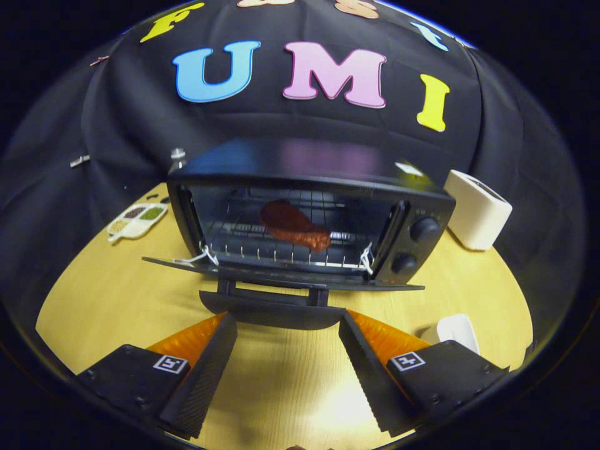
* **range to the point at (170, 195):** 7.9 inches
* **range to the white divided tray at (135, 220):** 15.6 inches
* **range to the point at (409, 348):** 3.1 inches
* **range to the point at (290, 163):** 8.5 inches
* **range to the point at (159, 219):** 16.3 inches
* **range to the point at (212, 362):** 2.9 inches
